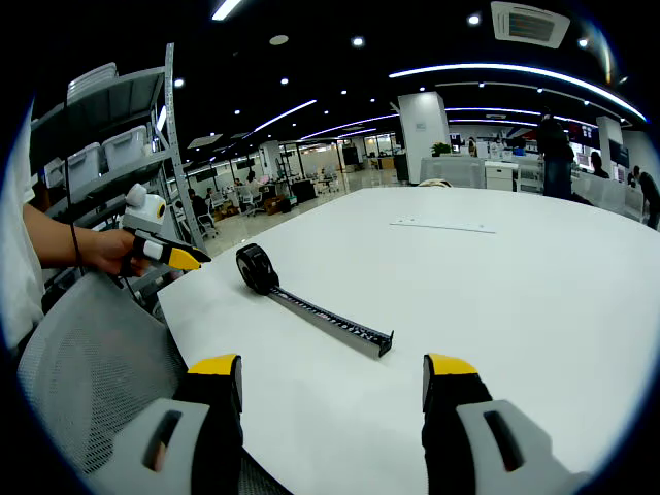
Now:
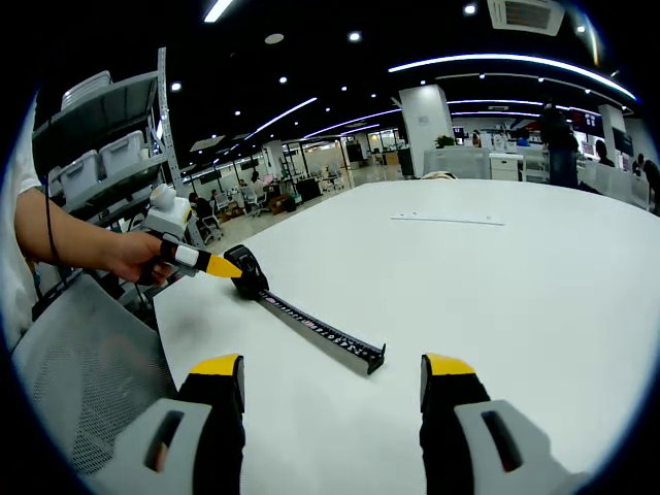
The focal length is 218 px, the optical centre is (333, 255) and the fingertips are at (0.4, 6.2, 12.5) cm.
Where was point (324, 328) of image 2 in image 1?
[337, 319]
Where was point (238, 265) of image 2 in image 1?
[252, 263]
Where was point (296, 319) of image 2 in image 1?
[310, 312]
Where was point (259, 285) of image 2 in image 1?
[270, 281]
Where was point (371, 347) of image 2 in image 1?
[381, 334]
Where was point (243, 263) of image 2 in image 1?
[257, 261]
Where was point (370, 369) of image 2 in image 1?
[381, 352]
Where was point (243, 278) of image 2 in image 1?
[256, 276]
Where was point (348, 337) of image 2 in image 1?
[359, 326]
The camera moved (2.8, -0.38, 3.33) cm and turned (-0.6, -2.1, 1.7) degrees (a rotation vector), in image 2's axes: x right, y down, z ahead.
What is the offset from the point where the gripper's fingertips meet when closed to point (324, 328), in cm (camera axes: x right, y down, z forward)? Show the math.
In image 1: (337, 319)
Lens distortion: small
Without the rotation = (337, 319) rotated by (0.6, 2.1, -1.7) degrees = (347, 316)
Shift in x = 347 - 324 = 23 px
Pixels from centre = 347 - 333 = 14 px
Depth = (focal length · move right - pixels from centre · move ahead) / shift = (218 · 2.8 - 14 · 3.33) / 23 = (610.4 - 46.62) / 23 = 563.78 / 23 = 24.5 cm
Right of the camera ≈ -1.1 cm
Down from the camera ≈ 8.6 cm
Offset = (right, down, depth) - fingertips = (-1.1, 8.6, 24.5) - (0.4, 6.2, 12.5) = (-1.5, 2.4, 12.0) cm
Would the fingertips close on that exact spot? no
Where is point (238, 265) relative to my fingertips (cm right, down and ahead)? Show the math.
In image 1: (252, 263)
Lens distortion: too large to triangulate
Depth by eye ≈ 33.4 cm
Right of the camera ≈ -15.6 cm
Down from the camera ≈ 1.7 cm
Offset = (right, down, depth) - fingertips = (-15.6, 1.7, 33.4) - (0.4, 6.2, 12.5) = (-16.0, -4.5, 20.9) cm
Would the fingertips close on that exact spot? no
